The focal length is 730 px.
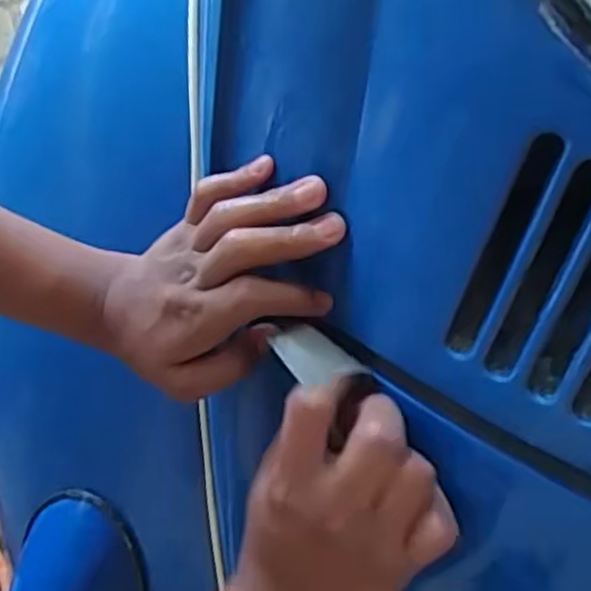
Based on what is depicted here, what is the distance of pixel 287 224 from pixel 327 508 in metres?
0.126

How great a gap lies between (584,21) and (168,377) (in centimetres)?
24.8

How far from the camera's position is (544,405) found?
0.283 meters

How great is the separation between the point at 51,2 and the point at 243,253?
585 millimetres

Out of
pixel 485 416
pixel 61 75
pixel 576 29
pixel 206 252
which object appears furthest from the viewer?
pixel 61 75

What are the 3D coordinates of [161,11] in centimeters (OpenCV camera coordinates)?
(-14.8, -31.4, 77.6)

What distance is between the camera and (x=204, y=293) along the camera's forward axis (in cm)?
34.9

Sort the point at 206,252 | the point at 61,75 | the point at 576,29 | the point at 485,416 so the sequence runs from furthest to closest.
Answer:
the point at 61,75 > the point at 206,252 > the point at 485,416 > the point at 576,29

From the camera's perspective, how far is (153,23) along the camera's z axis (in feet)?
2.573

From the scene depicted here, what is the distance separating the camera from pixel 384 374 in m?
0.335

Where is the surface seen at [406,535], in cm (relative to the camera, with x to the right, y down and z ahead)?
(4.6, 10.0, 31.6)

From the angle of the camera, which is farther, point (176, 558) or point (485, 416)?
point (176, 558)

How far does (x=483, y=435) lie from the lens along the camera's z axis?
0.307 m

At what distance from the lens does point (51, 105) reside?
0.840m

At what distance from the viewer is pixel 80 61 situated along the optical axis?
2.651ft

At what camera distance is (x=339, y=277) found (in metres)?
0.347

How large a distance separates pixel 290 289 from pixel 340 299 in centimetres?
2.6

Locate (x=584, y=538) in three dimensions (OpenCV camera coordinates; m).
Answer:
(0.293, 0.247, 0.779)

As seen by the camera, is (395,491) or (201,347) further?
(201,347)

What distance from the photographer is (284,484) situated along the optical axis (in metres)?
0.321

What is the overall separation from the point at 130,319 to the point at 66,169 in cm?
55.3

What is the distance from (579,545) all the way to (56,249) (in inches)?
25.03

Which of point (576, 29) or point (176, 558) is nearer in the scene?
point (576, 29)
